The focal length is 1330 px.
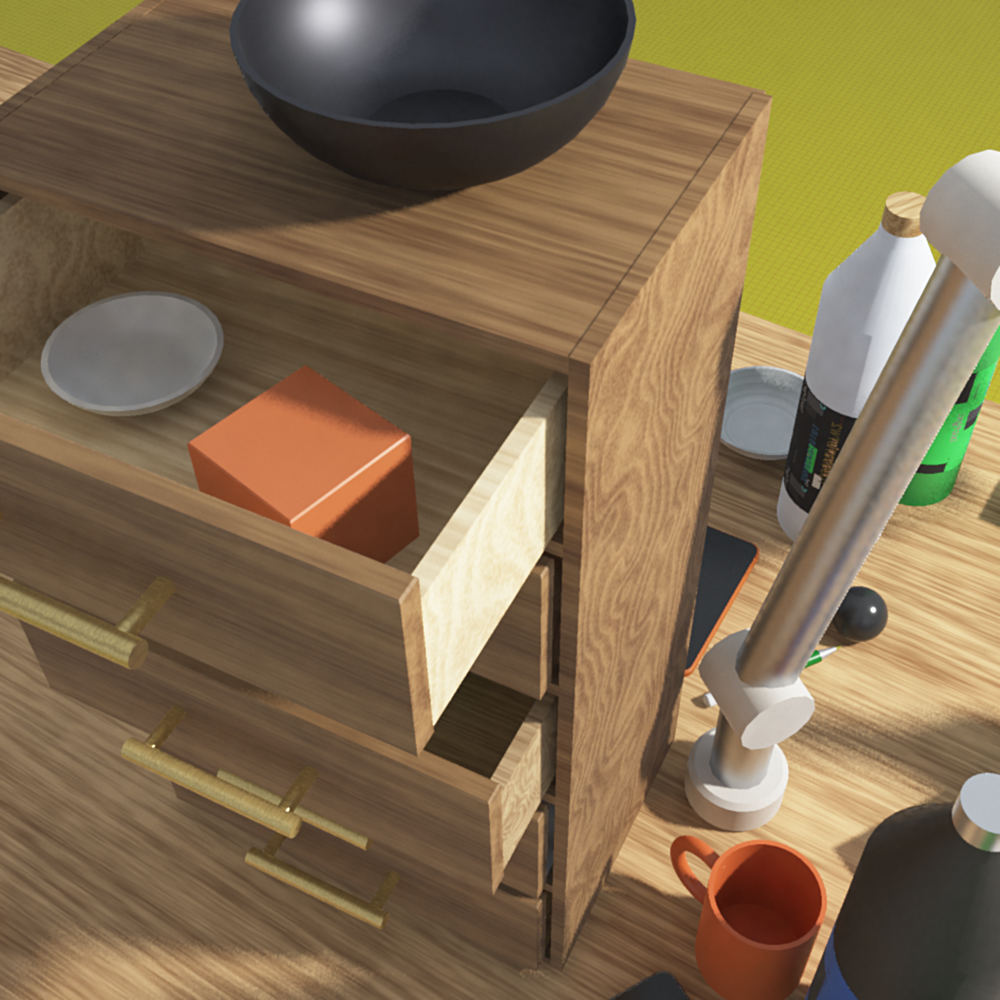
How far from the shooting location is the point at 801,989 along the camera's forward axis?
84.5 cm

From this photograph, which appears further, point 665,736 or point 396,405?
point 665,736

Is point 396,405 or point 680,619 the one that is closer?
point 396,405

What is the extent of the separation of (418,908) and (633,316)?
50.6 cm

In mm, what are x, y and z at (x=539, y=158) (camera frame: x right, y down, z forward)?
(15, -131, 511)

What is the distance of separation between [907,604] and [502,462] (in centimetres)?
66.4

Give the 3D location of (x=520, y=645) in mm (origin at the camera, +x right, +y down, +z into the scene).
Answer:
(9, 65, 592)

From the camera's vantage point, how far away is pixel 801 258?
100.31 inches

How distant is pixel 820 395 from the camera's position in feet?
3.212

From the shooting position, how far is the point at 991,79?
9.736 ft

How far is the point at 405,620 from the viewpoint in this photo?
421mm

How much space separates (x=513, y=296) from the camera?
49.5cm

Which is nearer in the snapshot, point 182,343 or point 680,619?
point 182,343

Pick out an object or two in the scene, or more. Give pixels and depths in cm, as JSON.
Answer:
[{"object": "mug", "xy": [758, 909], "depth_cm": 87.7}, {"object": "bowl", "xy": [132, 353], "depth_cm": 62.1}]

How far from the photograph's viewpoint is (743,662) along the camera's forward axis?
82.1 cm

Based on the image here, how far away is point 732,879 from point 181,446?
0.472 metres

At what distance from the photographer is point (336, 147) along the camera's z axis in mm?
491

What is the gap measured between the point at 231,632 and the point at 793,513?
685mm
